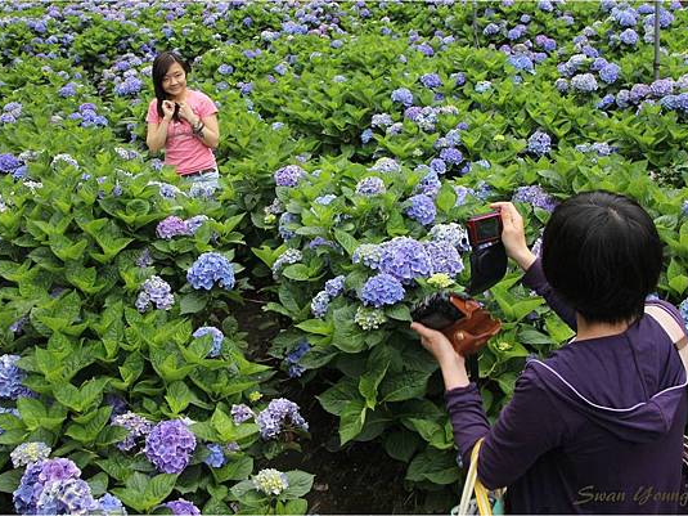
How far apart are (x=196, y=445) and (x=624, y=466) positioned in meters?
1.07

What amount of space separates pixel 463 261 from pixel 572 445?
1.15 metres

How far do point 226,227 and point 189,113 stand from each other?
1.13 m

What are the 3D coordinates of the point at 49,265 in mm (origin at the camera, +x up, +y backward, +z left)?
(-27, -2696, 1043)

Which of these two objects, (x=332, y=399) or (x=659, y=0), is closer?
(x=332, y=399)

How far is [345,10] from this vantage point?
760cm

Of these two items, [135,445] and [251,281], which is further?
[251,281]

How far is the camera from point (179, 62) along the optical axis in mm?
3981

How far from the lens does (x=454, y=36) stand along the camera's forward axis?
6697 millimetres

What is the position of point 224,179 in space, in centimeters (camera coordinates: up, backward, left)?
(37, -360, 57)

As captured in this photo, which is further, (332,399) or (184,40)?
(184,40)

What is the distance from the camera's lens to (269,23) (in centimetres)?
751

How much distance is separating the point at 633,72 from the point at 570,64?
16.9 inches

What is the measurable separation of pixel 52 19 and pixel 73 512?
7.15 metres

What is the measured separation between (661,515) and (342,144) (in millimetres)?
3401

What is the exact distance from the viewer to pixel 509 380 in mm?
2155

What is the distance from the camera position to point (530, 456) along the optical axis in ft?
4.37

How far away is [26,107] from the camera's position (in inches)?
197

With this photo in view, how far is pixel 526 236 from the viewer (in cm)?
268

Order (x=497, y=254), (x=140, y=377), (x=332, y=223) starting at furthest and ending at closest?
1. (x=332, y=223)
2. (x=140, y=377)
3. (x=497, y=254)

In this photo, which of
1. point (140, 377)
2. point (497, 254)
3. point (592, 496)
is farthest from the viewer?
point (140, 377)

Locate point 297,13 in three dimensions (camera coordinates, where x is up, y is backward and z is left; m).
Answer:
(2.41, -7.50, 0.46)

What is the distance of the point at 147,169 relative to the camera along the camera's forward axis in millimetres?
3510
